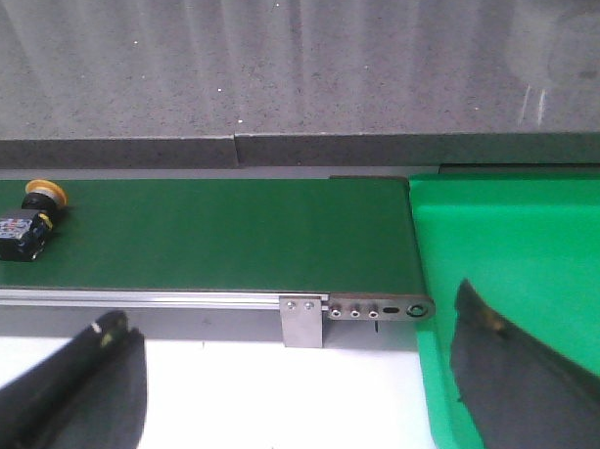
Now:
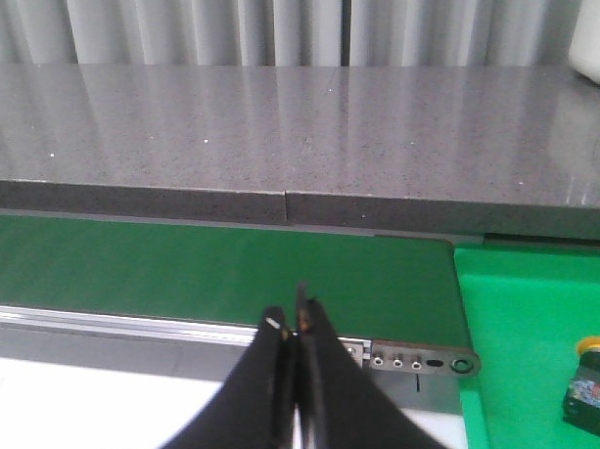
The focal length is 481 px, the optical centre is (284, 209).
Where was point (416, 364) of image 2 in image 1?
[373, 313]
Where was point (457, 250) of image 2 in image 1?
[412, 184]
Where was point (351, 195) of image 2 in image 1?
[304, 134]
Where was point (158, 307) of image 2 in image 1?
[107, 276]
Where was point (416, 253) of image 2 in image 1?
[371, 195]
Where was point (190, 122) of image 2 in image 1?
[125, 54]
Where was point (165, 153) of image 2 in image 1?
[100, 94]
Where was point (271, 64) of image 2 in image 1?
out of view
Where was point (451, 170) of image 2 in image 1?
[406, 98]
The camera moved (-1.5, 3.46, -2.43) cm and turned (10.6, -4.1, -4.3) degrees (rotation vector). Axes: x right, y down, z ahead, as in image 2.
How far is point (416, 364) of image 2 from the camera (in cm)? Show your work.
Match in image 1: (373, 313)
Lens distortion: small
With the camera's turn undone = (373, 313) rotated by (-10.6, 4.1, 4.3) degrees = (404, 422)
Disparity in y = 422 - 364 = 58 px
Pixels from centre = 422 - 209 = 213 px
Depth = (focal length * move down - pixels from centre * move ahead) / disparity = (481 * 3.46 - 213 * (-2.43)) / 58 = (1664.26 - (-517.59)) / 58 = 2181.85 / 58 = 37.6 cm
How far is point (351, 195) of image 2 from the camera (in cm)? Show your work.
Match in image 1: (304, 134)
Lens distortion: small
With the camera's turn undone = (304, 134) rotated by (-10.6, 4.1, 4.3) degrees = (341, 226)
Disparity in y = 226 - 195 = 31 px
Pixels from centre = 226 - 209 = 17 px
Depth = (focal length * move down - pixels from centre * move ahead) / disparity = (481 * 3.46 - 17 * (-2.43)) / 31 = (1664.26 - (-41.31)) / 31 = 1705.57 / 31 = 55.0 cm
